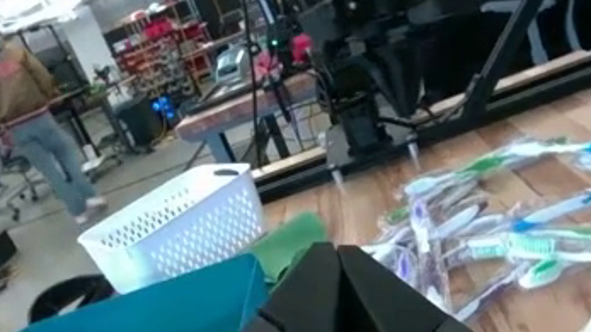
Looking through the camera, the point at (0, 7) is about 491.1 cm away.
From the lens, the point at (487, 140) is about 70.5 cm away.
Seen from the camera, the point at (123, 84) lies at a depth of 513.6 cm.
